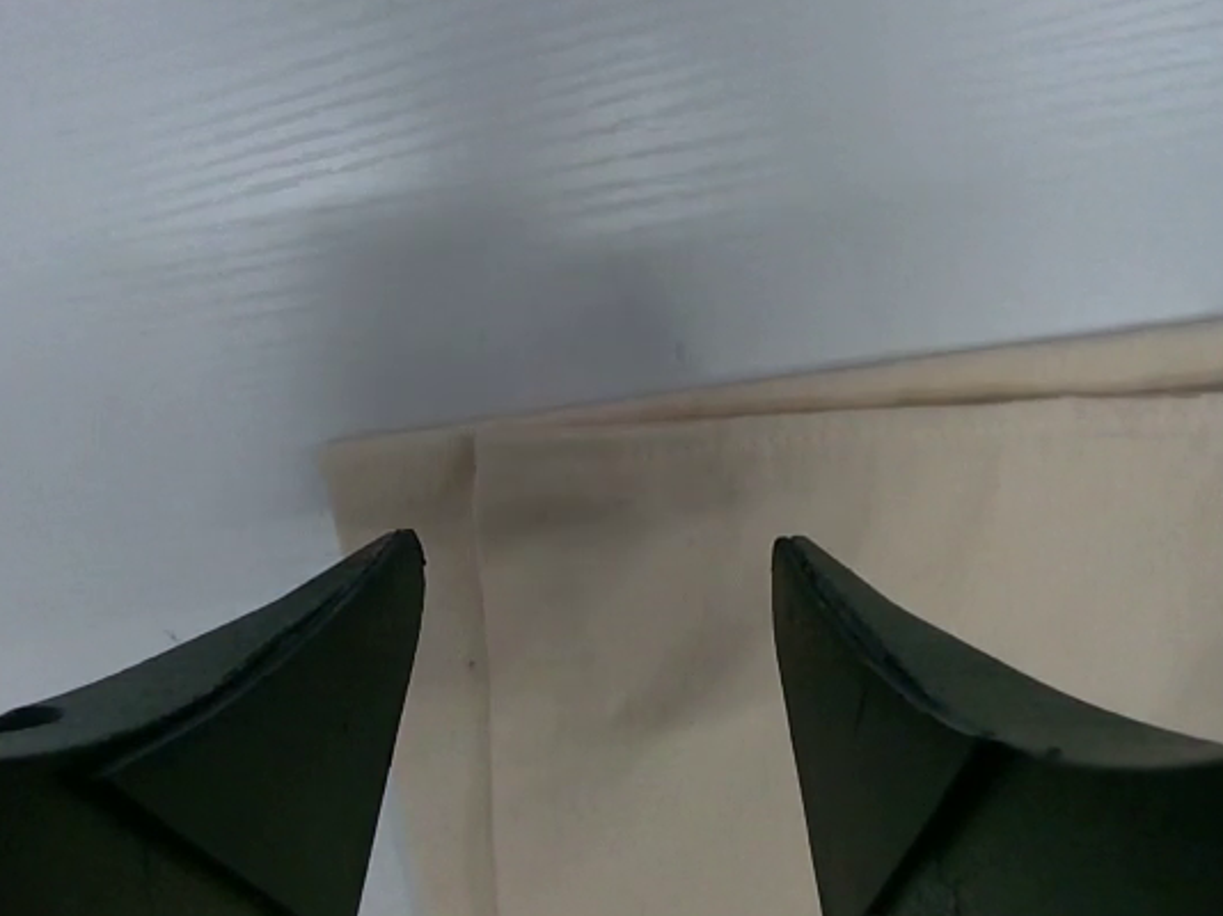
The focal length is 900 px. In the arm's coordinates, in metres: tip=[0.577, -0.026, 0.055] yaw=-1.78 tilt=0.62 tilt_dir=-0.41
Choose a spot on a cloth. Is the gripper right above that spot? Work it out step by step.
Cloth: at (1130, 511)
Spot straight below the gripper: (582, 484)
Offset right in the image: about 0.124 m
Offset up in the image: about -0.011 m
Image right, in the arm's axes = (cos(yaw), sin(yaw)) = (cos(-1.78), sin(-1.78)) = (-0.208, -0.978)
Image up, in the arm's axes = (-sin(yaw), cos(yaw)) = (0.978, -0.208)
Move = offset right * image right + offset up * image up = 0.124 * (-0.208, -0.978) + (-0.011) * (0.978, -0.208) = (-0.037, -0.119) m
Target = tip + move = (0.577, -0.026) + (-0.037, -0.119) = (0.540, -0.145) m
Distance to move = sqrt((-0.037)^2 + (-0.119)^2) = 0.125 m
Lined up (within 0.02 m)? 0.125 >= 0.02, so no
